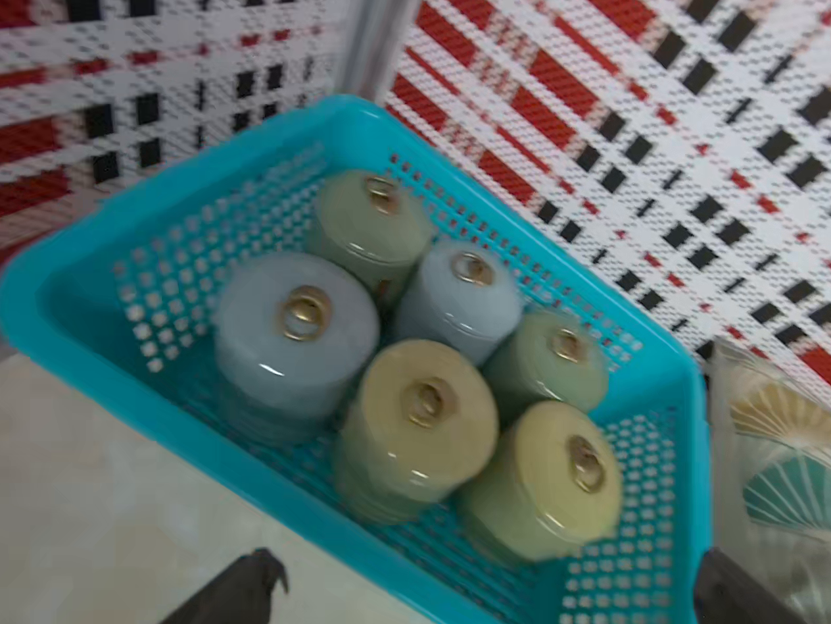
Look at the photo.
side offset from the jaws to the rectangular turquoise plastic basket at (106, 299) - Left 172 mm
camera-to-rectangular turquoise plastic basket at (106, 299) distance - 205 mm
